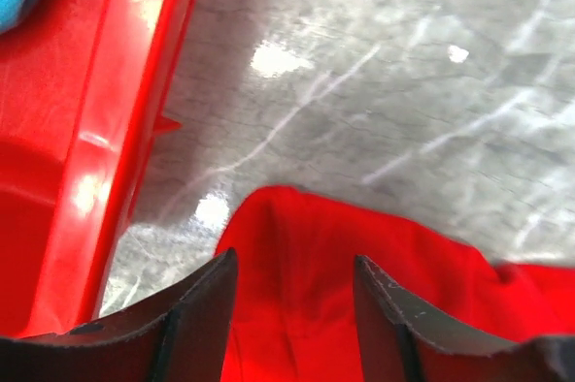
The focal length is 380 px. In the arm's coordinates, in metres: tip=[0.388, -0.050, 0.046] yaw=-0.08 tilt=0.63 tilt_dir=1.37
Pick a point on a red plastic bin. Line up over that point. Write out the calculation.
Red plastic bin: pixel (70, 153)
Where the gripper would land: (292, 245)
Error right in the image ≈ -0.054 m
Error up in the image ≈ 0.047 m
Image right, in the arm's axes = (cos(yaw), sin(yaw)) = (cos(-0.08), sin(-0.08)) = (0.997, -0.080)
Image up, in the arm's axes = (-sin(yaw), cos(yaw)) = (0.080, 0.997)
Move = error right * image right + error up * image up = -0.054 * (0.997, -0.080) + 0.047 * (0.080, 0.997) = (-0.050, 0.051) m
New position = tip + move = (0.388, -0.050) + (-0.050, 0.051) = (0.338, 0.001) m
Length of the move = sqrt((-0.050)^2 + 0.051^2) = 0.071 m
Lined up before moving (within 0.02 m)? 0.071 >= 0.02, so no
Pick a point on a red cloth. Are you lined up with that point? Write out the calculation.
Red cloth: pixel (292, 373)
Where the gripper would land: (292, 245)
Error right in the image ≈ 0.000 m
Error up in the image ≈ -0.074 m
Image right, in the arm's axes = (cos(yaw), sin(yaw)) = (cos(-0.08), sin(-0.08)) = (0.997, -0.080)
Image up, in the arm's axes = (-sin(yaw), cos(yaw)) = (0.080, 0.997)
Move = error right * image right + error up * image up = 0.000 * (0.997, -0.080) + (-0.074) * (0.080, 0.997) = (-0.006, -0.074) m
New position = tip + move = (0.388, -0.050) + (-0.006, -0.074) = (0.382, -0.124) m
Length of the move = sqrt((-0.006)^2 + (-0.074)^2) = 0.074 m
Lined up (within 0.02 m)? 0.074 >= 0.02, so no
